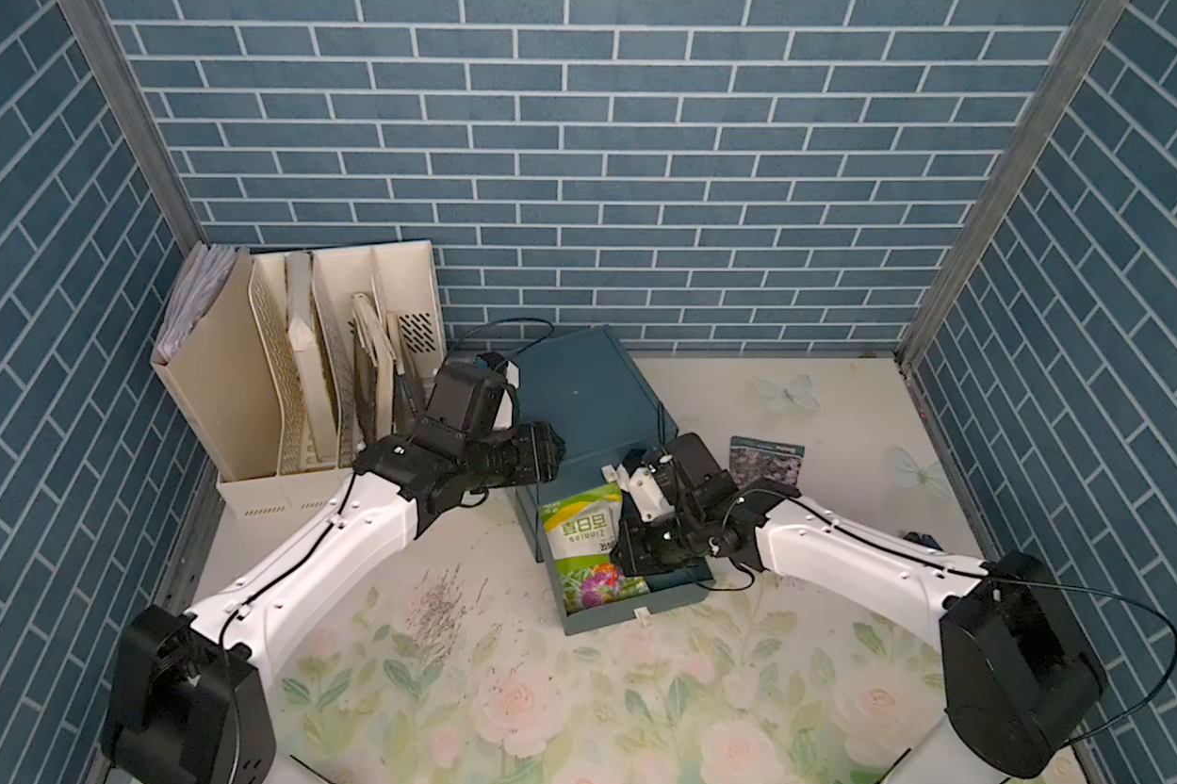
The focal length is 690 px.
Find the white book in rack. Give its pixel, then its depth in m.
(303, 330), 0.889 m
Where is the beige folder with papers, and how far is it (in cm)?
(213, 342), 84.7 cm
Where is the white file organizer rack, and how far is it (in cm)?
(364, 344), 95.9 cm
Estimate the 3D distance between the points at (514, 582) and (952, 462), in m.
0.766
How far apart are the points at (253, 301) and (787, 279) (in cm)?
82.7
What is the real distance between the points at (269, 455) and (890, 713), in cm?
88.7
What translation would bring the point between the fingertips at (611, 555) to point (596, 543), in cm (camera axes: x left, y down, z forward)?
1.7, -1.4, 0.9
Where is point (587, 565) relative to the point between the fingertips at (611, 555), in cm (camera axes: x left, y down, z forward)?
3.0, 1.1, -0.9
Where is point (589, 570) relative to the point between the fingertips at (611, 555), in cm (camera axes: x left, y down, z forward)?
2.8, 1.8, -0.6
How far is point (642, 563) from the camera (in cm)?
78.3
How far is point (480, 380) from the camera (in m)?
0.631
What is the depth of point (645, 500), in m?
0.822
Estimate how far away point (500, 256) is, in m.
1.112
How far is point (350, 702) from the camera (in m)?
0.857
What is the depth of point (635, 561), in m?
0.779
